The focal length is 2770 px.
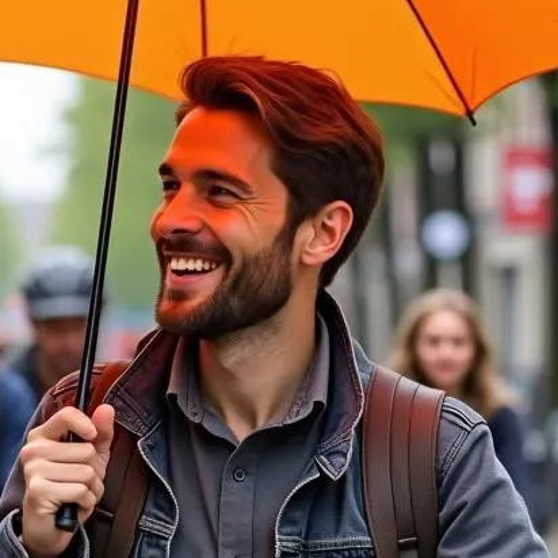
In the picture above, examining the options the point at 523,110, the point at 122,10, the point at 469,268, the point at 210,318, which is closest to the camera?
the point at 210,318

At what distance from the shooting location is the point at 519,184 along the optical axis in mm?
34912

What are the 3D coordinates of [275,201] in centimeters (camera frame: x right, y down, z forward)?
(0, -9, 333)

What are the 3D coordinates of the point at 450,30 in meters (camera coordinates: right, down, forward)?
(0.25, -0.36, 4.06)

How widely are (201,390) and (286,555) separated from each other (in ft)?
0.88

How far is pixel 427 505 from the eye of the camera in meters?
3.27

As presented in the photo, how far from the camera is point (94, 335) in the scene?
328 centimetres

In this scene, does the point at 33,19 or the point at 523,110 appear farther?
the point at 523,110

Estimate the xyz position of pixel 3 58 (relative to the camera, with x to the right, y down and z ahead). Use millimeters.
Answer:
(-439, -351, 4399)

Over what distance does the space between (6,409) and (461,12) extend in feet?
11.6

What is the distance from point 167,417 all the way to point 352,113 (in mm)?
437

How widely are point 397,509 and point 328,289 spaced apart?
444 mm

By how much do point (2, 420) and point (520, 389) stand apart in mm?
30978

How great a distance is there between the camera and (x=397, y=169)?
40175mm

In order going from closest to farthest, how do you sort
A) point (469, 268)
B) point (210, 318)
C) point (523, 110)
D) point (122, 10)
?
point (210, 318) → point (122, 10) → point (469, 268) → point (523, 110)

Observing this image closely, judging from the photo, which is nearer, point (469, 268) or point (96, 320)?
point (96, 320)

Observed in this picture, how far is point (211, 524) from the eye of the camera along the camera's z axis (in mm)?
3276

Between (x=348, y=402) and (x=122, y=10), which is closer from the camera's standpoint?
(x=348, y=402)

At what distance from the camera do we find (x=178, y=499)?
3.29m

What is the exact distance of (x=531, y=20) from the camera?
155 inches

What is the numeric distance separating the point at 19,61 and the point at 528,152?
31284mm

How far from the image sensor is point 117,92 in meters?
3.49

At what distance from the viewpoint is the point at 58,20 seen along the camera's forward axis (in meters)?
4.39
